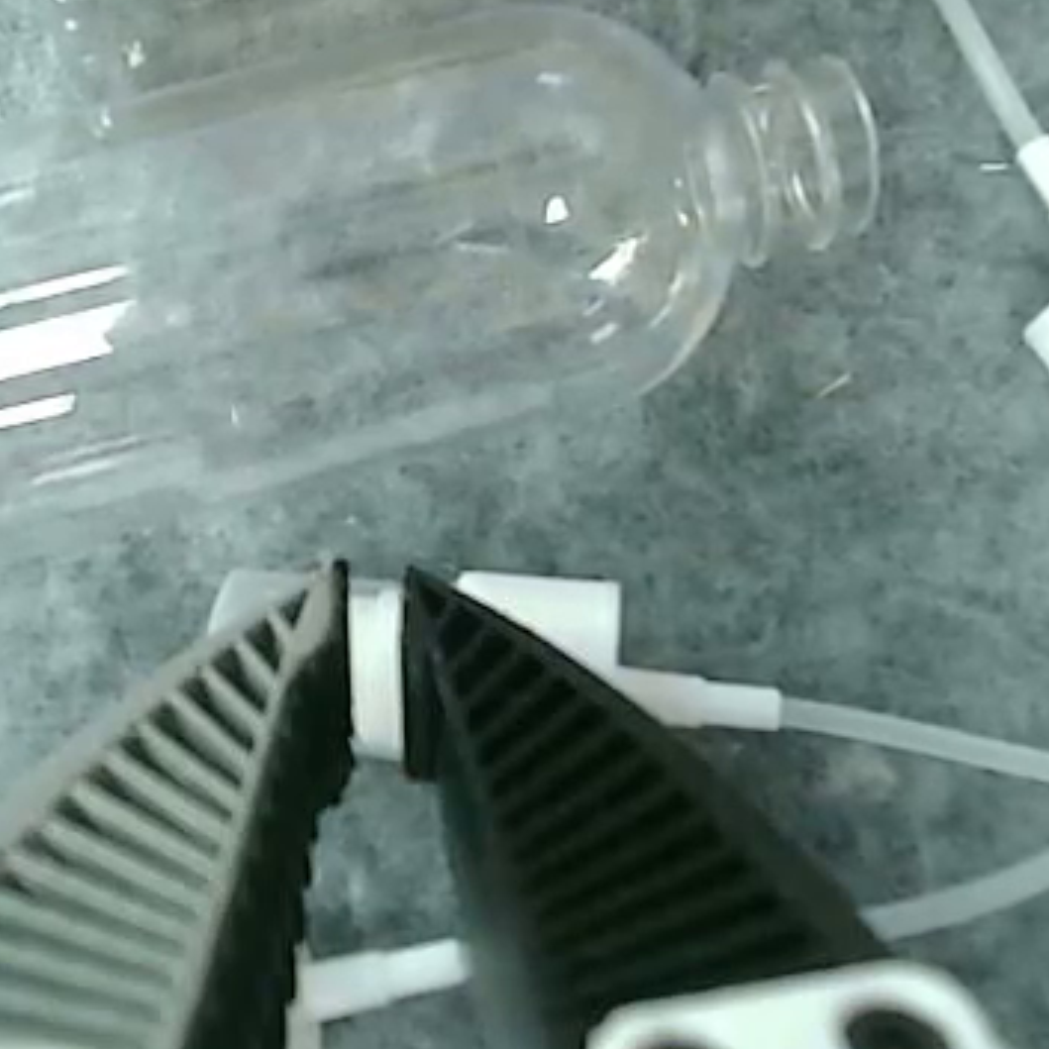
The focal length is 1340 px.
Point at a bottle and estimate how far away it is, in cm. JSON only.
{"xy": [405, 242], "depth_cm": 14.8}
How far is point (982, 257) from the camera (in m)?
0.14
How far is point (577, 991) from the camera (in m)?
0.08
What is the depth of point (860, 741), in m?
0.14
